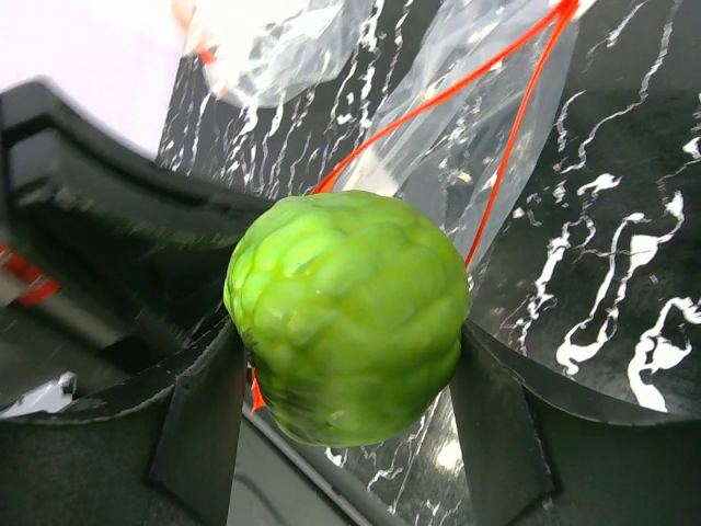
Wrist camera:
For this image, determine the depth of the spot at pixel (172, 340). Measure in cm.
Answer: That's 15 centimeters.
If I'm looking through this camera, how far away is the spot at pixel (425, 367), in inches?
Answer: Looks like 4 inches.
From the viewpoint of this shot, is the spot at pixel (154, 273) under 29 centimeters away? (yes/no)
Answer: Yes
